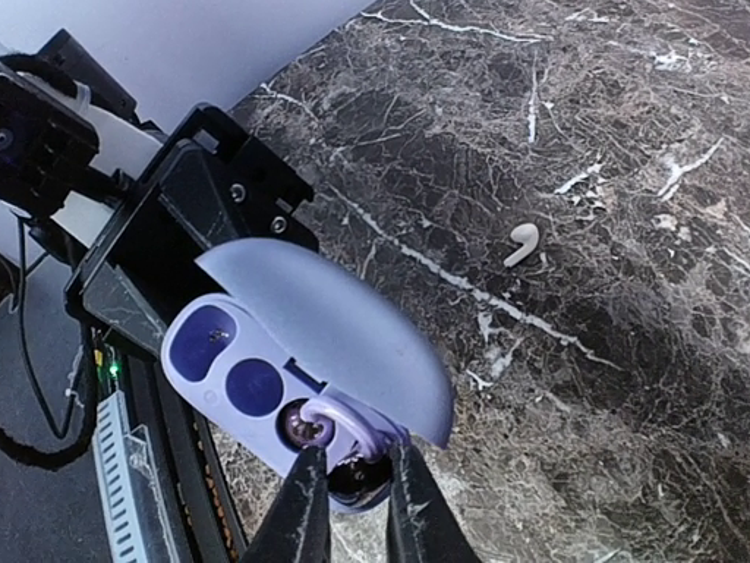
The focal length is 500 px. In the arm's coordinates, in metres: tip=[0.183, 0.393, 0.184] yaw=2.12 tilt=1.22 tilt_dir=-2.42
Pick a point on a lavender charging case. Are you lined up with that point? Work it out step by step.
Lavender charging case: at (298, 332)
Spot straight below the gripper: (358, 467)
Gap right in the image ≈ 0.001 m
Gap up in the image ≈ 0.018 m
Image right, in the arm's axes = (cos(yaw), sin(yaw)) = (cos(2.12), sin(2.12)) = (-0.522, 0.853)
Image up, in the arm's axes = (-sin(yaw), cos(yaw)) = (-0.853, -0.522)
Move = gap right × image right + gap up × image up = 0.001 × (-0.522, 0.853) + 0.018 × (-0.853, -0.522) = (-0.016, -0.009) m
Goal = tip + move = (0.183, 0.393) + (-0.016, -0.009) = (0.167, 0.384) m
Length of the move = √((-0.016)² + (-0.009)²) = 0.018 m
Lined up (within 0.02 m)? 0.018 < 0.02, so yes
